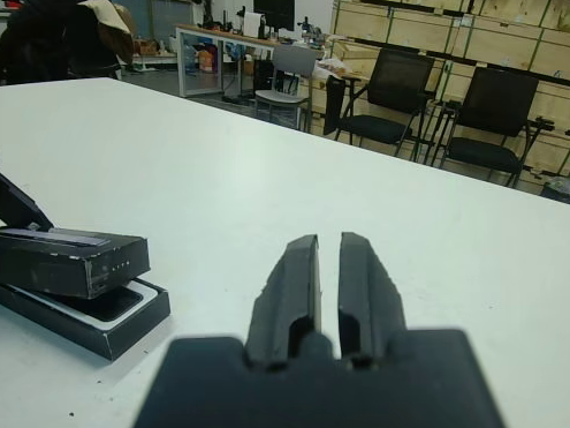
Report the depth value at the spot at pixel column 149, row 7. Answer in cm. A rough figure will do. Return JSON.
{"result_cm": 462}
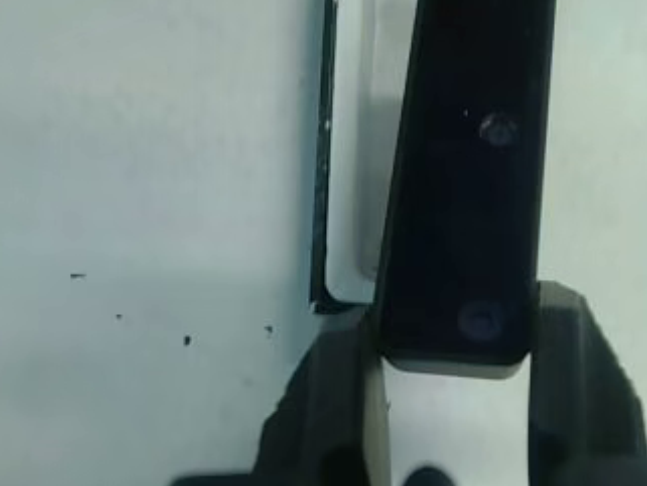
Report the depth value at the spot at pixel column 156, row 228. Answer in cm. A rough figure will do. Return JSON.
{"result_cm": 17}
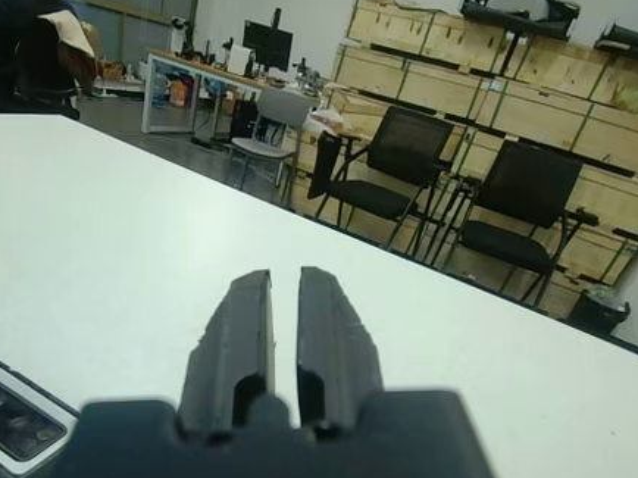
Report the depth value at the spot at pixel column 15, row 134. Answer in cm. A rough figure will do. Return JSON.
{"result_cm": 71}
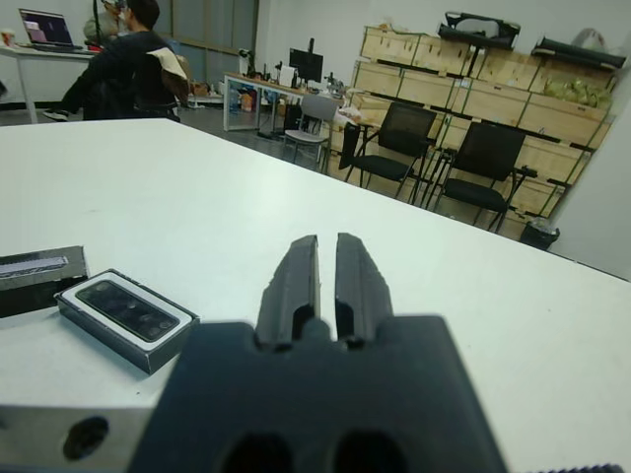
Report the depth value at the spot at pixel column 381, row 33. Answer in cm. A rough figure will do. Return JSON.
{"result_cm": 264}
